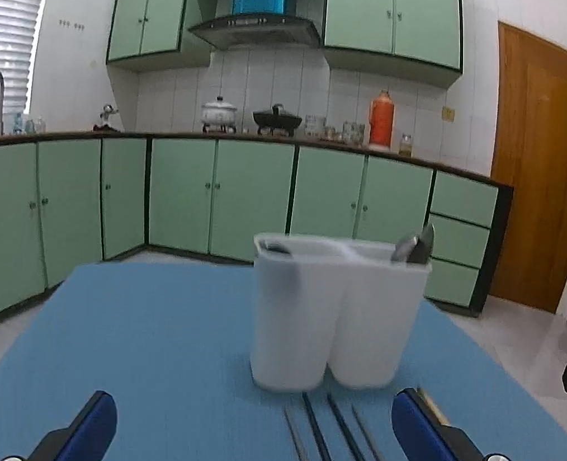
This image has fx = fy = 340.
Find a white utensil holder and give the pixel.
(332, 316)
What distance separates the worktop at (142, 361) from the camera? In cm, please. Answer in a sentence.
The range from the camera to the worktop at (142, 361) is 28.3 centimeters.
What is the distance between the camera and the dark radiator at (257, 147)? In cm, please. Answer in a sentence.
I'd need a view that shows the dark radiator, and this one doesn't.
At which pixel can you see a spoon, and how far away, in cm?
(418, 252), 29.9 centimeters
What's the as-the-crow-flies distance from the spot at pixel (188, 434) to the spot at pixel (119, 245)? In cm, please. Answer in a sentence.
distance from the spot at pixel (188, 434) to the spot at pixel (119, 245) is roughly 189.2 centimeters
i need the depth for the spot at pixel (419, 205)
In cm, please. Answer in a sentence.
The z-distance from the camera to the spot at pixel (419, 205) is 169.1 centimeters.
